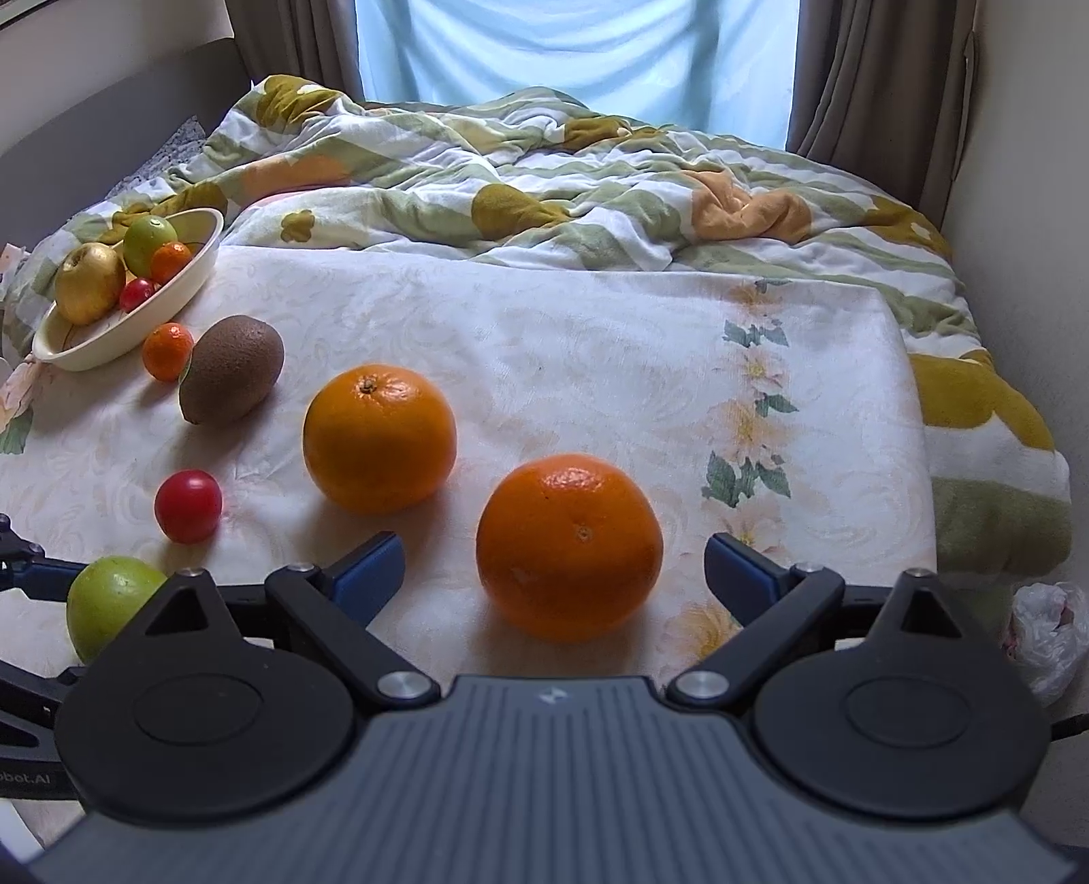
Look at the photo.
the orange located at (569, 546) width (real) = 0.052 m.
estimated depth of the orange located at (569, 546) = 0.127 m.
